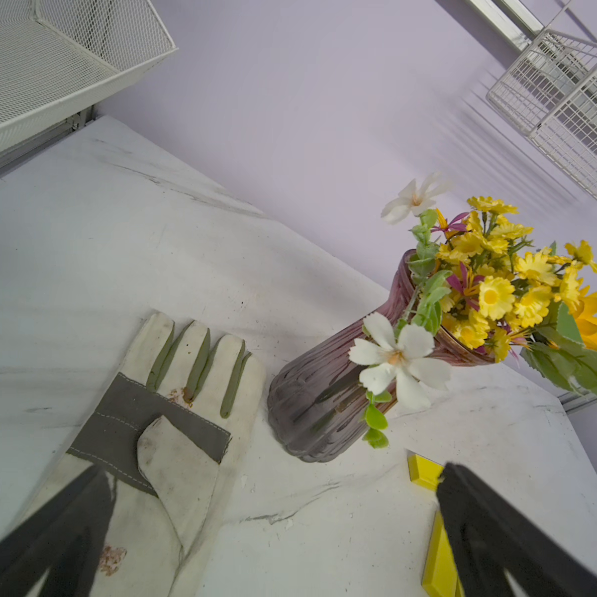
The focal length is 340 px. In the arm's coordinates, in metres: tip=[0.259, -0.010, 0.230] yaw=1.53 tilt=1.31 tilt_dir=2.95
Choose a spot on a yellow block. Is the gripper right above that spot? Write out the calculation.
Yellow block: pixel (426, 469)
Spot straight below the gripper: (117, 591)
Offset right in the image ~ 0.333 m
Offset up in the image ~ 0.130 m
Image right, in the arm's axes = (cos(yaw), sin(yaw)) = (cos(1.53), sin(1.53)) = (0.041, 0.999)
Image up, in the arm's axes = (-sin(yaw), cos(yaw)) = (-0.999, 0.041)
Move = offset right * image right + offset up * image up = 0.333 * (0.041, 0.999) + 0.130 * (-0.999, 0.041) = (-0.116, 0.338) m
New position = tip + move = (0.259, -0.010) + (-0.116, 0.338) = (0.143, 0.328) m
Distance to move = sqrt((-0.116)**2 + 0.338**2) = 0.357 m
Lined up (within 0.02 m)? 0.357 >= 0.02, so no
